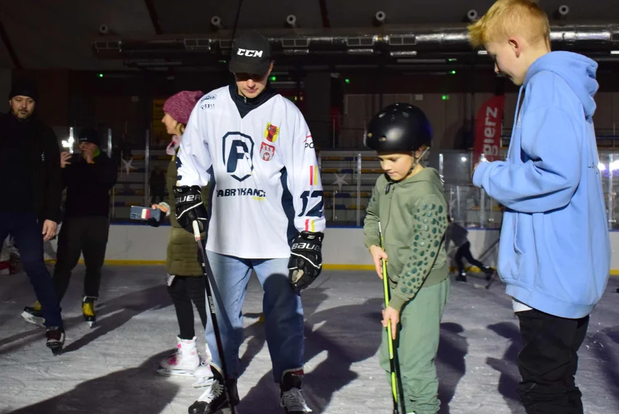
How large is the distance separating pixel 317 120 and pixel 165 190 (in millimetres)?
5414

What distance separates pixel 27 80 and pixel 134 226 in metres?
7.80

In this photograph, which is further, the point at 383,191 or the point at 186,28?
the point at 186,28

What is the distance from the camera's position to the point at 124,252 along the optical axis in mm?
11508

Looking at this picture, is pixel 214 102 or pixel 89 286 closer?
pixel 214 102

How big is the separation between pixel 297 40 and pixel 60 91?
7.53 metres

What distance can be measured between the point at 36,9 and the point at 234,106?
15.6m

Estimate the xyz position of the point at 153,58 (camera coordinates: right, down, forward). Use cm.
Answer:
(-382, -362, 1669)

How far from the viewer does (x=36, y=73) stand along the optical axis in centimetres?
1855

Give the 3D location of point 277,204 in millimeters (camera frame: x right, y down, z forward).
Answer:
(-132, -10, 2773)

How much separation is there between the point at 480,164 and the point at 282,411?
5.10 ft

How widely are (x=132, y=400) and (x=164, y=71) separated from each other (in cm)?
1682

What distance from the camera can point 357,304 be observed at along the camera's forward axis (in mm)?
6487

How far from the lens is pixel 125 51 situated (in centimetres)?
1610

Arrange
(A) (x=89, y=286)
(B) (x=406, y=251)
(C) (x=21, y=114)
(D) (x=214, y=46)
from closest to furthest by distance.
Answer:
(B) (x=406, y=251) → (C) (x=21, y=114) → (A) (x=89, y=286) → (D) (x=214, y=46)

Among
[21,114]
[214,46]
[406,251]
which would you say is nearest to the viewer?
[406,251]

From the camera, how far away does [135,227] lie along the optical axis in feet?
38.1

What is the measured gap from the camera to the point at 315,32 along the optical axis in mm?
15143

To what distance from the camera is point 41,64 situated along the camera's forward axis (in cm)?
1825

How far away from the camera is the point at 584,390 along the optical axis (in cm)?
338

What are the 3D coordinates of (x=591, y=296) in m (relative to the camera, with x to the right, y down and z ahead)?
(0.71, 0.23, 1.72)

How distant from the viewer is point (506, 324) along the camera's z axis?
5436mm

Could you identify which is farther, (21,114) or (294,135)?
(21,114)
